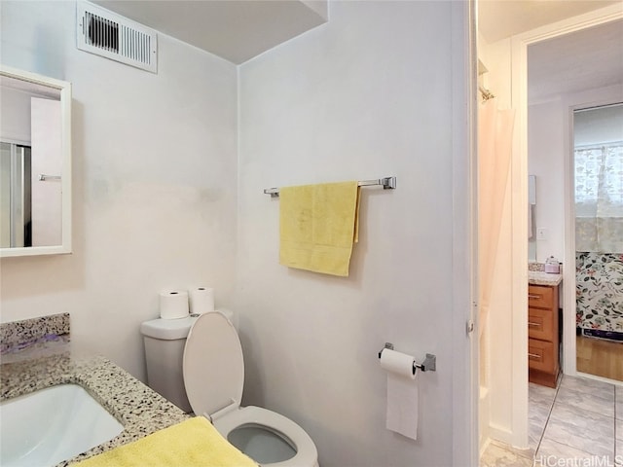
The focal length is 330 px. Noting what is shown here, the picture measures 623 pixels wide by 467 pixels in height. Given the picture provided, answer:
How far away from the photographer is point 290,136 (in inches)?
66.0

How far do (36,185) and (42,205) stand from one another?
77mm

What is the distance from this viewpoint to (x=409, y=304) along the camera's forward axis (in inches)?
50.6

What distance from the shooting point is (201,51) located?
1.76 meters

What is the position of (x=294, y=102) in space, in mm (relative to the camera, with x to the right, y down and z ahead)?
(-85, -655, 1657)

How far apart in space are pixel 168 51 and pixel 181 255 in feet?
3.31

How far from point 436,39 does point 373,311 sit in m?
1.07

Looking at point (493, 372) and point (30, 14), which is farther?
point (493, 372)

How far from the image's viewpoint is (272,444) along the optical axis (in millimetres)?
1468

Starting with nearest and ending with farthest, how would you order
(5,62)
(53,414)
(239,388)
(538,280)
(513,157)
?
(53,414) < (5,62) < (239,388) < (513,157) < (538,280)

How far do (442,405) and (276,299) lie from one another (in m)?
0.90

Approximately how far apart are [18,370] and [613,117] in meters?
4.19

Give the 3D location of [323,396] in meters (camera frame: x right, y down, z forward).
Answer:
(0.06, 0.76, 1.55)

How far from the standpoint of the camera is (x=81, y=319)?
136 centimetres

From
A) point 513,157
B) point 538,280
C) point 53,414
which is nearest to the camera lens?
point 53,414

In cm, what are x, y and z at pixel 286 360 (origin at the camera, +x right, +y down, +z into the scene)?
(-13, 65, 171)

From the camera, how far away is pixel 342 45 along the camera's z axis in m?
1.48

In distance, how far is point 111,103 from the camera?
144cm

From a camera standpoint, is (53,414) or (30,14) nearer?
(53,414)

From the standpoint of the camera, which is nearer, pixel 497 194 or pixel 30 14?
pixel 30 14

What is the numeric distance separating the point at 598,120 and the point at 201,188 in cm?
335

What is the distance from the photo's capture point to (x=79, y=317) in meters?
1.36

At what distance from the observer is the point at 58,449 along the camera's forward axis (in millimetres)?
916
